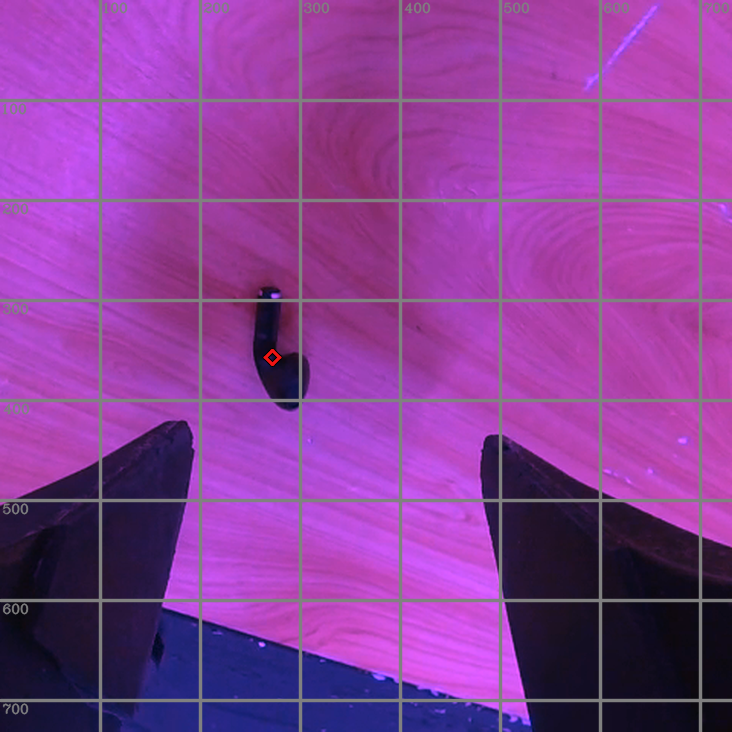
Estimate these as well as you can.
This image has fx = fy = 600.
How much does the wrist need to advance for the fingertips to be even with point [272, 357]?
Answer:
26 millimetres
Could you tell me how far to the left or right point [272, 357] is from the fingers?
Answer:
17 millimetres to the left
